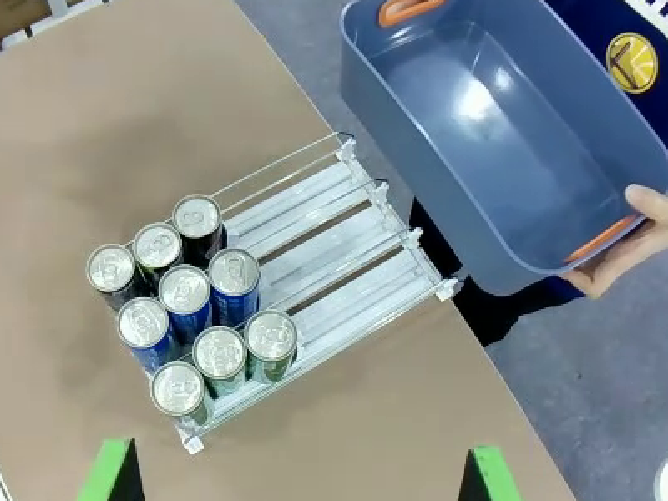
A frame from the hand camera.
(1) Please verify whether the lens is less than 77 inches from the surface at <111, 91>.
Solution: yes
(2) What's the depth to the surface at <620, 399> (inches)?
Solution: About 66.8 inches from the camera.
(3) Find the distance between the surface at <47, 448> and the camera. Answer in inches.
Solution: Looks like 24.7 inches.
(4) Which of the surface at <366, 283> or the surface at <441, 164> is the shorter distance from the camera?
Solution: The surface at <441, 164> is nearer the lens.
